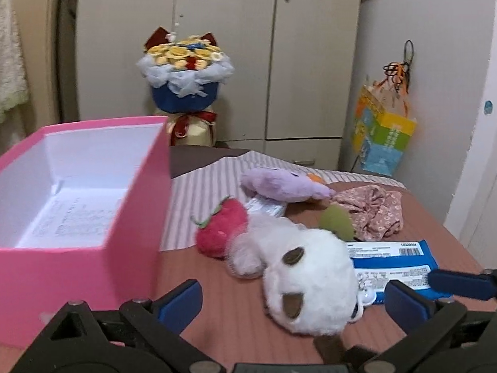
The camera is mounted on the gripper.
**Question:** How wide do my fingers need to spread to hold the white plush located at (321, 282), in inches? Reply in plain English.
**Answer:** 3.1 inches

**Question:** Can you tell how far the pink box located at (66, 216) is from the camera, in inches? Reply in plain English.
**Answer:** It's roughly 12.7 inches from the lens.

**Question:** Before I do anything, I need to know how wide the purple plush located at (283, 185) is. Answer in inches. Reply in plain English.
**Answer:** 1.5 inches wide.

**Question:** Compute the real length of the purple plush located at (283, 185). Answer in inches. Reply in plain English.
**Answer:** Best guess, 4.8 inches.

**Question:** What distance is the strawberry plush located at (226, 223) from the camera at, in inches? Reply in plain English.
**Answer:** 11.5 inches from the camera.

